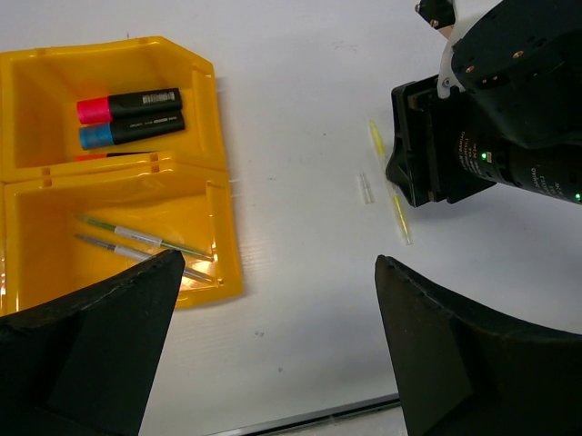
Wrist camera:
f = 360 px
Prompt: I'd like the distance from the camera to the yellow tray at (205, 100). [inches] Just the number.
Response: 14

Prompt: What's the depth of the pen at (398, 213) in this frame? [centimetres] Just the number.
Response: 39

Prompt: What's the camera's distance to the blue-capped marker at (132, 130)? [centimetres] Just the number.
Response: 36

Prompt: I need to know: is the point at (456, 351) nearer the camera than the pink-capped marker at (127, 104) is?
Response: Yes

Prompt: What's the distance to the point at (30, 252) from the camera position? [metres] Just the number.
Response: 0.29

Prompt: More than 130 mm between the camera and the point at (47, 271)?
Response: Yes

